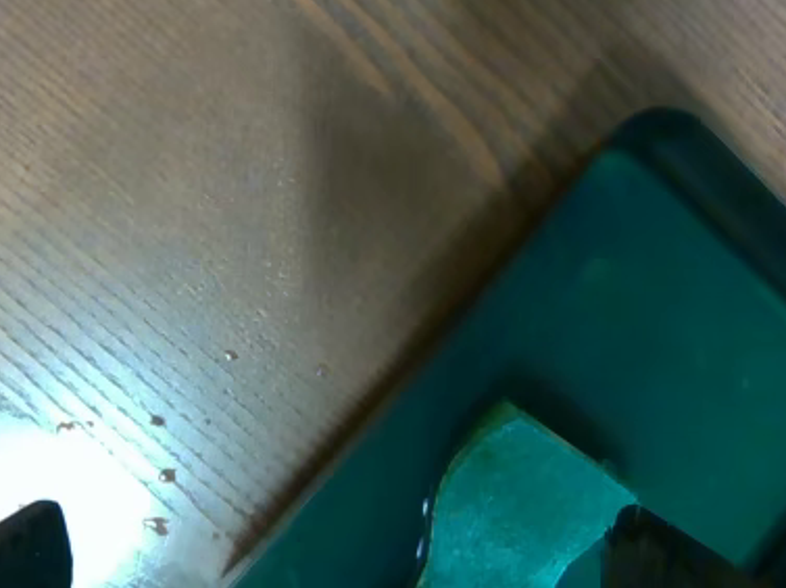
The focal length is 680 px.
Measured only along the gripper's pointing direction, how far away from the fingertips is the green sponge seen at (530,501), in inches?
About 4.9 in.

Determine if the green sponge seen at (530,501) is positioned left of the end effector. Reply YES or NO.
NO.

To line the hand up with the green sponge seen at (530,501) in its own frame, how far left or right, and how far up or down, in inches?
2.9 in to the right, 4.2 in down.

